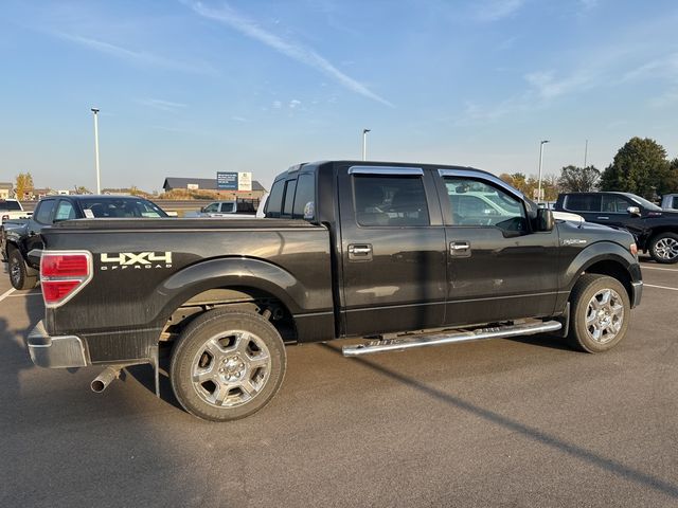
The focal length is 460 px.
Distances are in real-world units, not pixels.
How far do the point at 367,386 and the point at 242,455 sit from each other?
1.37 m

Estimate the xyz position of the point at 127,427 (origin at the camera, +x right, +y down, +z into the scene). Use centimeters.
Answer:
(-153, 126, 336)

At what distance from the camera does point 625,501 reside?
98.3 inches

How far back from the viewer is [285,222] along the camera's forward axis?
3641 mm

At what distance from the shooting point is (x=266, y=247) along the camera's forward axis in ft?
11.4

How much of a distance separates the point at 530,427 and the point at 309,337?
1761 mm

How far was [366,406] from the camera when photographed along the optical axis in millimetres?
3660

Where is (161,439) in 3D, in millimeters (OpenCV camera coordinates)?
(-1220, 1279, 3182)

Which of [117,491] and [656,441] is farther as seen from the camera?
[656,441]

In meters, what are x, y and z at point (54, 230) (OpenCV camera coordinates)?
(-1.85, -0.15, 3.01)

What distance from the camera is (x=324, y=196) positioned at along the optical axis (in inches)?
152

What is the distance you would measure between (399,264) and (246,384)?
5.13 ft

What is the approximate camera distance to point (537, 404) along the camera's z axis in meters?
3.67

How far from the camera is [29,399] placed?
3.83 metres

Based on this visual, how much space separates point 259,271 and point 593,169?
185ft

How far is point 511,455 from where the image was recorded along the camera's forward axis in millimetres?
2955

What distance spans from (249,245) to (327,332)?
3.23ft

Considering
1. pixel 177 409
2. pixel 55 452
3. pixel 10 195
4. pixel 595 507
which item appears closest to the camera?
pixel 595 507

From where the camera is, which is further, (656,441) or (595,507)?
(656,441)

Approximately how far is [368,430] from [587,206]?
12.4m

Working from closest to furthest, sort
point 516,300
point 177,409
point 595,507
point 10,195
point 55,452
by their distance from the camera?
point 595,507 → point 55,452 → point 177,409 → point 516,300 → point 10,195

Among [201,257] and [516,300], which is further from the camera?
[516,300]

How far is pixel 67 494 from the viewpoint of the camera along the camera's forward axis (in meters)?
2.58
